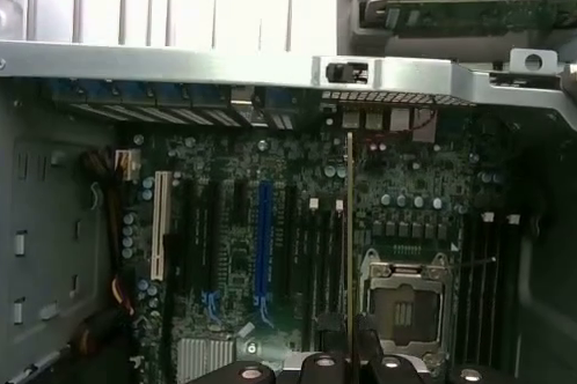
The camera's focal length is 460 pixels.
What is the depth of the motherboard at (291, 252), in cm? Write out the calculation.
Actual size ~ 27.9 cm
Opposite edges: (122, 264), (462, 240)
Apparent size = sqrt((462 - 122)**2 + (264 - 240)**2) = 341 px
Depth = focal length * actual size / apparent size = 460 * 27.9 / 341 = 37.6 cm
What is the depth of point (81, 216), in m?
0.321
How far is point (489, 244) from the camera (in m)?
0.371
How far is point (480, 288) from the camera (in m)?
0.372
